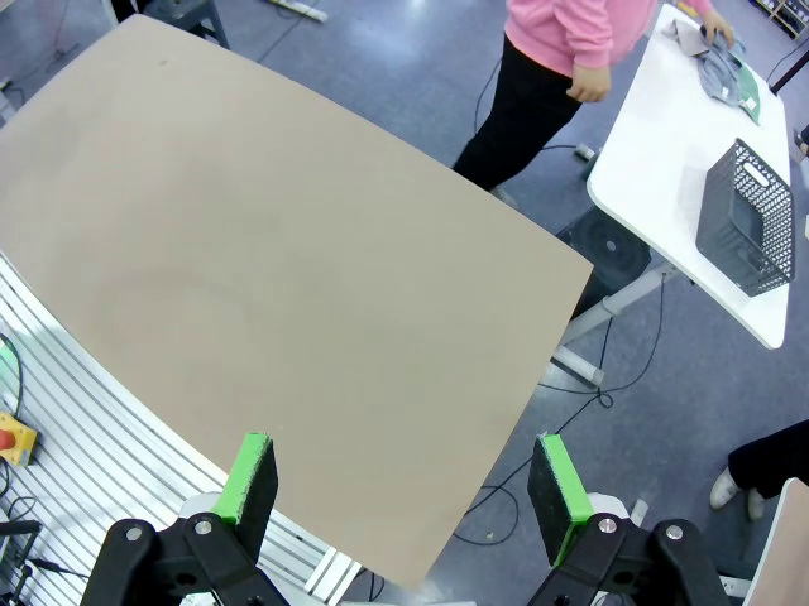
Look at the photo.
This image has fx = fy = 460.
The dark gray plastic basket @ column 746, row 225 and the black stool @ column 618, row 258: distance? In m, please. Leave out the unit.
0.475
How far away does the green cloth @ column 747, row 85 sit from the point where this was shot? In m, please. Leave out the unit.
1.081
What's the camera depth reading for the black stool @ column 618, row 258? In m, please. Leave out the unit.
1.322
